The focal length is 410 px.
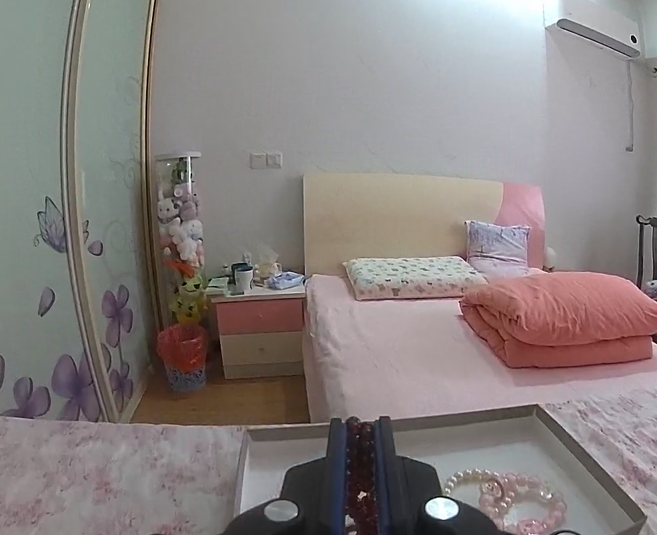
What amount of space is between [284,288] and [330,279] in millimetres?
271

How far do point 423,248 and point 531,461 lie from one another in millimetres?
1978

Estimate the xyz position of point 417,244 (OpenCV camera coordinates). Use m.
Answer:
(0.498, -0.137, 2.270)

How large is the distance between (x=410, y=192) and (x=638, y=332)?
4.636 ft

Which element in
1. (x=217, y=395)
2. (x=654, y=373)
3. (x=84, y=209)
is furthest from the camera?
(x=217, y=395)

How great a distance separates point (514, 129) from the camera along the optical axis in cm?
227.2

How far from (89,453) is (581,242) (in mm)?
2933

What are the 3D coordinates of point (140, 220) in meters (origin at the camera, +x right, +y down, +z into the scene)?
(-1.009, -0.278, 2.040)

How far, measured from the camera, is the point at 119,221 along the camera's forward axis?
1.758 metres

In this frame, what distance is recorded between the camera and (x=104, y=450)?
37.5cm

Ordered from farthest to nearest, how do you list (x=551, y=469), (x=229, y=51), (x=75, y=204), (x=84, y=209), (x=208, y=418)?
(x=229, y=51)
(x=208, y=418)
(x=84, y=209)
(x=75, y=204)
(x=551, y=469)

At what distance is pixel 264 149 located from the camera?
2176 millimetres

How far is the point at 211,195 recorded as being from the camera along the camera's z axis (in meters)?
2.191

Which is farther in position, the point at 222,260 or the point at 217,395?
the point at 222,260

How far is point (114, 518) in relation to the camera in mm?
278

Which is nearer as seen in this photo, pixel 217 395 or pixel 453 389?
pixel 453 389

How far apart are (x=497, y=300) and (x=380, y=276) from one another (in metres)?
0.673

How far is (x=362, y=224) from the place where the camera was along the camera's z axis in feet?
7.311

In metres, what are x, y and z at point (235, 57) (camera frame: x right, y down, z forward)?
(-0.533, -1.189, 2.055)

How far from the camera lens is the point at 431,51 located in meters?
2.140

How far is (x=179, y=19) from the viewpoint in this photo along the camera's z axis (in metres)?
1.964

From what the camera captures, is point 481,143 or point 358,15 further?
point 481,143

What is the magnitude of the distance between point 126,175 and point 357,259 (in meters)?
1.276
